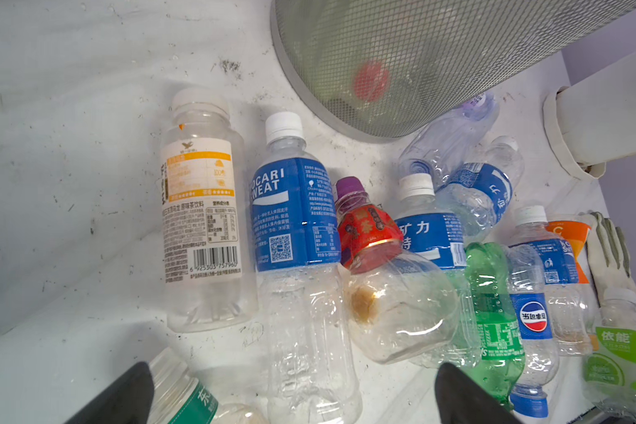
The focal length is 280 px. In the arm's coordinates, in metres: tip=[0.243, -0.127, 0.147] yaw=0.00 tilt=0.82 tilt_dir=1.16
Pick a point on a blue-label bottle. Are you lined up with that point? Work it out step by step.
Blue-label bottle: at (293, 234)
Where the gripper would land if it went straight down: (223, 338)
Error right in the picture ≈ 0.031 m
Error up in the picture ≈ 0.065 m
Picture right, in the arm's axes = (cos(yaw), sin(yaw)) = (cos(0.00), sin(0.00)) = (1.000, 0.000)
Picture up, in the arm's axes = (-sin(yaw), cos(yaw)) = (0.000, 1.000)
Move = error right × picture right + error up × picture up = 0.031 × (1.000, 0.000) + 0.065 × (0.000, 1.000) = (0.031, 0.065) m
New position = tip + move = (0.243, -0.127) + (0.031, 0.065) = (0.274, -0.062) m
Length of the move = √(0.031² + 0.065²) = 0.072 m
Lined up (within 0.02 m)? 0.072 ≥ 0.02, so no
